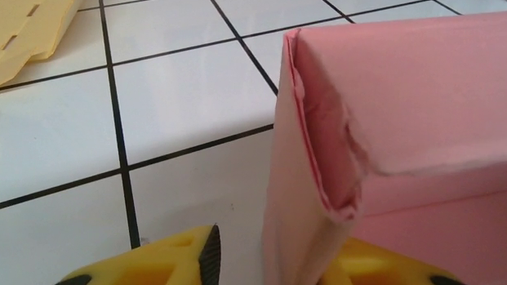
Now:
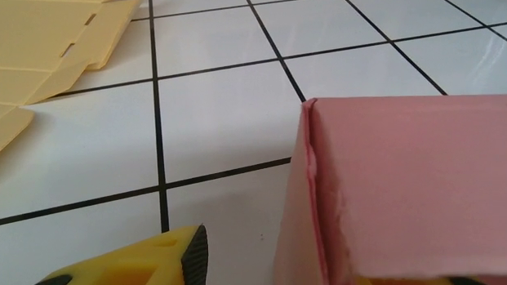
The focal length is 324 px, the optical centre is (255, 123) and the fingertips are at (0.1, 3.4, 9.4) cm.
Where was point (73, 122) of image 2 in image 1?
[20, 114]
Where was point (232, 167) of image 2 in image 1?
[197, 143]
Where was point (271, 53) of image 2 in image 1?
[229, 33]
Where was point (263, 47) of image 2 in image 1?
[222, 28]
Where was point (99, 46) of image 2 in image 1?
[44, 36]
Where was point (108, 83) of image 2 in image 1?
[57, 73]
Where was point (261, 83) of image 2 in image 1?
[223, 62]
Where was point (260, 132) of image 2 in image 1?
[225, 108]
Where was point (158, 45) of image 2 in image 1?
[111, 32]
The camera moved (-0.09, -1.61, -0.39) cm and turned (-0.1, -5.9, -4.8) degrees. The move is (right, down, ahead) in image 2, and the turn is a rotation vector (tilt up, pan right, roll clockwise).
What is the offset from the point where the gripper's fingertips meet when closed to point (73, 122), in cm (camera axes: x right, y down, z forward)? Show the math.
Same point in image 1: (20, 114)
Lens distortion: small
Without the rotation = (20, 114) rotated by (0.1, 5.9, 4.8) degrees = (69, 97)
Parallax in y = 97 − 122 = -25 px
Pixels from centre = 97 − 123 = -26 px
Depth = (focal length × move down − pixels from centre × move ahead) / parallax = (324 × (-1.61) − (-26) × (-0.39)) / (-25) = (-521.64 − 10.14) / (-25) = -531.78 / (-25) = 21.3 cm
Right of the camera = (x − centre x) × depth / focal length = (73 − 255) × 21.3 / 324 = -12.0 cm
Down from the camera = (y − centre y) × depth / focal length = (122 − 123) × 21.3 / 324 = -0.1 cm
Offset = (right, down, depth) − fingertips = (-12.0, -0.1, 21.3) − (0.1, 3.4, 9.4) = (-12.1, -3.5, 11.9) cm
Is that point where the fingertips would close? no
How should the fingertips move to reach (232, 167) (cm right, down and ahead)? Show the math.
Same point in image 1: (197, 143)
Lens distortion: small
Without the rotation = (197, 143) rotated by (0.1, 5.9, 4.8) degrees = (229, 139)
Parallax in y = 139 − 167 = -28 px
Pixels from centre = 139 − 123 = 16 px
Depth = (focal length × move down − pixels from centre × move ahead) / parallax = (324 × (-1.61) − 16 × (-0.39)) / (-28) = (-521.64 − (-6.24)) / (-28) = -515.4 / (-28) = 18.4 cm
Right of the camera = (x − centre x) × depth / focal length = (232 − 255) × 18.4 / 324 = -1.3 cm
Down from the camera = (y − centre y) × depth / focal length = (167 − 123) × 18.4 / 324 = 2.5 cm
Offset = (right, down, depth) − fingertips = (-1.3, 2.5, 18.4) − (0.1, 3.4, 9.4) = (-1.4, -0.9, 9.0) cm
Is that point where the fingertips would close? no
